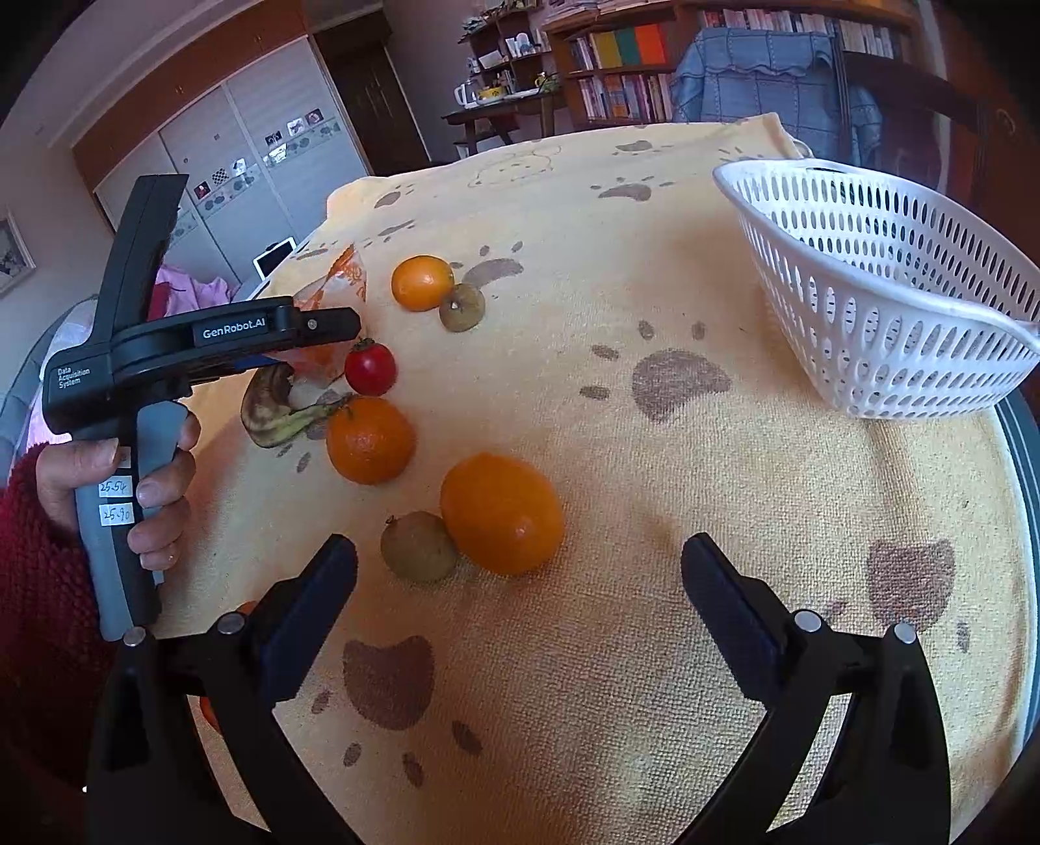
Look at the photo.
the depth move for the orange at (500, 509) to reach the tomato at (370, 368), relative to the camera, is farther
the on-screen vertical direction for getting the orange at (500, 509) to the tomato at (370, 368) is up
